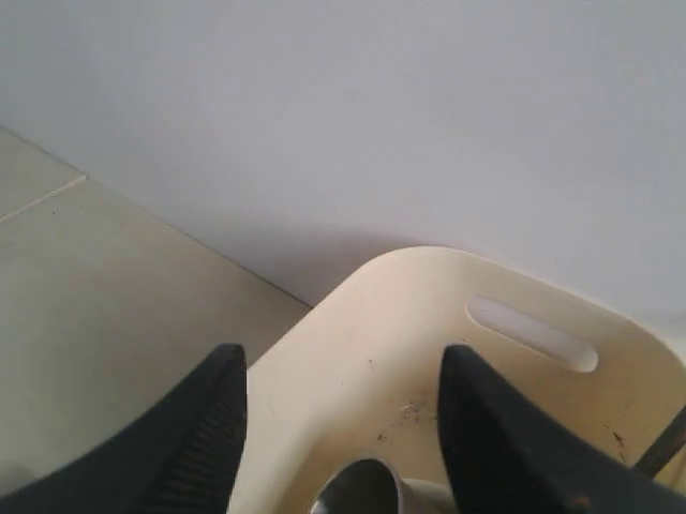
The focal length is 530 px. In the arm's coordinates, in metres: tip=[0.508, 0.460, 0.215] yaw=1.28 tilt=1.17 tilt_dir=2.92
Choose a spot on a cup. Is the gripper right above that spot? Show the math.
Cup: at (359, 487)
Spot straight below the gripper: below the picture
Gap right in the picture ~ -0.012 m
Gap up in the picture ~ 0.044 m
Picture right, in the arm's axes = (cos(yaw), sin(yaw)) = (cos(1.28), sin(1.28)) = (0.287, 0.958)
Picture up, in the arm's axes = (-sin(yaw), cos(yaw)) = (-0.958, 0.287)
Move = gap right * picture right + gap up * picture up = -0.012 * (0.287, 0.958) + 0.044 * (-0.958, 0.287) = (-0.046, 0.001) m
New position = tip + move = (0.508, 0.460) + (-0.046, 0.001) = (0.462, 0.461) m
Distance to move = sqrt((-0.046)**2 + 0.001**2) = 0.046 m
Lined up (within 0.02 m)? 0.046 >= 0.02, so no
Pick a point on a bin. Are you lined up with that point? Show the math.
Bin: at (375, 353)
Spot straight below the gripper: below the picture
Gap right in the picture ~ -0.001 m
Gap up in the picture ~ 0.131 m
Picture right, in the arm's axes = (cos(yaw), sin(yaw)) = (cos(1.28), sin(1.28)) = (0.287, 0.958)
Picture up, in the arm's axes = (-sin(yaw), cos(yaw)) = (-0.958, 0.287)
Move = gap right * picture right + gap up * picture up = -0.001 * (0.287, 0.958) + 0.131 * (-0.958, 0.287) = (-0.126, 0.037) m
New position = tip + move = (0.508, 0.460) + (-0.126, 0.037) = (0.382, 0.497) m
Distance to move = sqrt((-0.126)**2 + 0.037**2) = 0.131 m
Lined up (within 0.02 m)? 0.131 >= 0.02, so no
